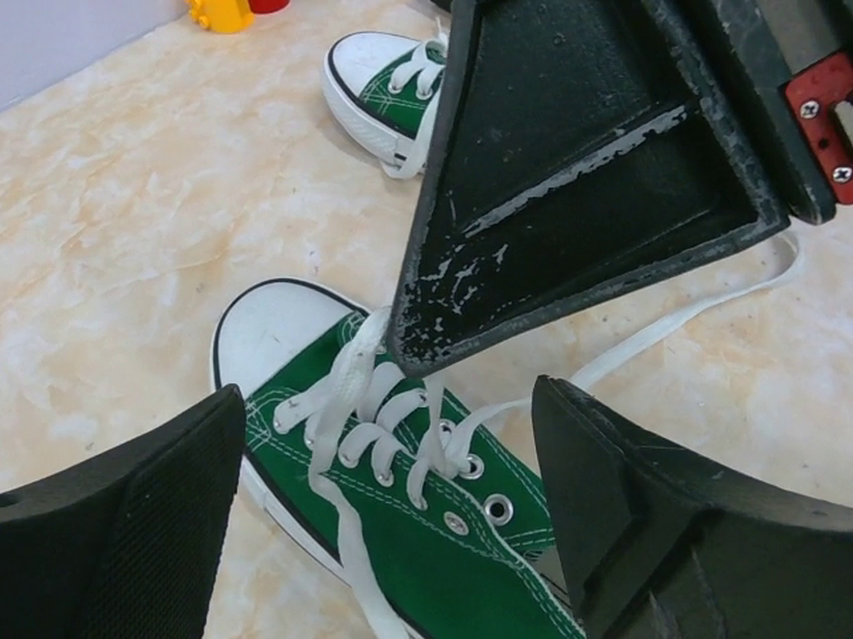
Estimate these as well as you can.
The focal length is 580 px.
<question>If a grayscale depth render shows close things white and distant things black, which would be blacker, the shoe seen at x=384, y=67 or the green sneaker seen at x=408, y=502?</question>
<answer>the shoe</answer>
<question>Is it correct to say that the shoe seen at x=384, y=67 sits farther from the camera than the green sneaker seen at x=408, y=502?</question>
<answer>yes</answer>
